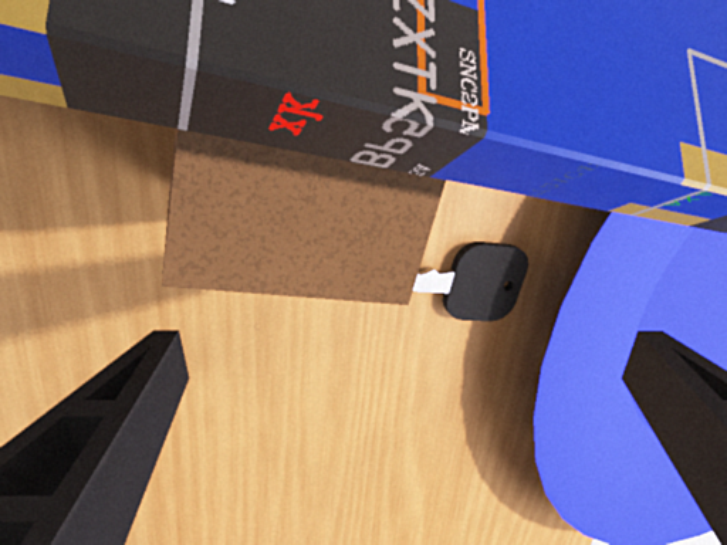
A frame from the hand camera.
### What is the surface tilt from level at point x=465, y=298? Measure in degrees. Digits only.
0

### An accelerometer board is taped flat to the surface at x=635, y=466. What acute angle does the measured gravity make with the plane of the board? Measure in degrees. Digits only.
74

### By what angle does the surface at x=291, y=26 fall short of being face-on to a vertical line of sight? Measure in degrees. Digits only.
36

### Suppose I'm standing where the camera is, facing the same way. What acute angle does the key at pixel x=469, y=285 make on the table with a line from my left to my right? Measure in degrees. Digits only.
12

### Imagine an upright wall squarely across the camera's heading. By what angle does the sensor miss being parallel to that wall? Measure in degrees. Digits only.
59

